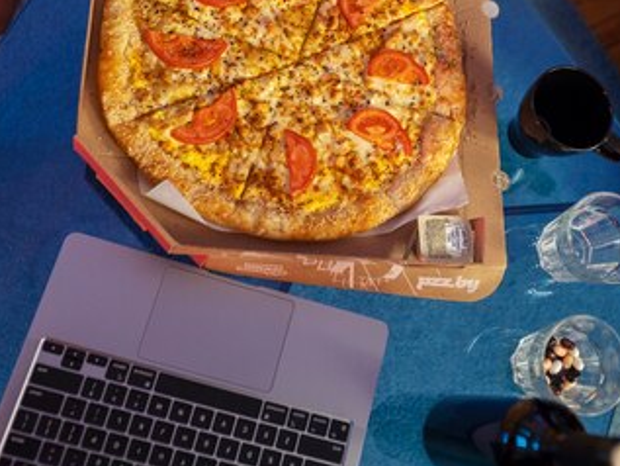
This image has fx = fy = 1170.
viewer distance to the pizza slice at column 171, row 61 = 110.8 cm
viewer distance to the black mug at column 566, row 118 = 113.0 cm
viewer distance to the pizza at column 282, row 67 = 115.3 cm
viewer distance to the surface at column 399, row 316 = 112.4 cm
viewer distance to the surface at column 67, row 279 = 106.2 cm
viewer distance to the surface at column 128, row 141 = 106.2 cm
